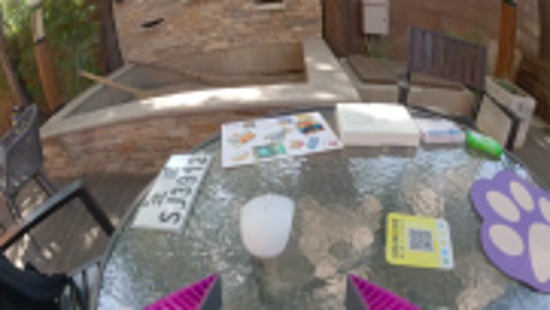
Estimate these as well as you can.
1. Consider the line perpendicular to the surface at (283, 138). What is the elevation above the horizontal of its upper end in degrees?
88 degrees
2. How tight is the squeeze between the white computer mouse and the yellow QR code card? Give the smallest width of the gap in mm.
118mm
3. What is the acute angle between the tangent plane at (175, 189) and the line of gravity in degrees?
89 degrees
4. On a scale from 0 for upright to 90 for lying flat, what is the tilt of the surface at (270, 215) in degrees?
88 degrees
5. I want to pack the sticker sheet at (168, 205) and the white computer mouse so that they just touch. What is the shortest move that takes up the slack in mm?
86mm
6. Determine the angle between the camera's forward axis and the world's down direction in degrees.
56 degrees
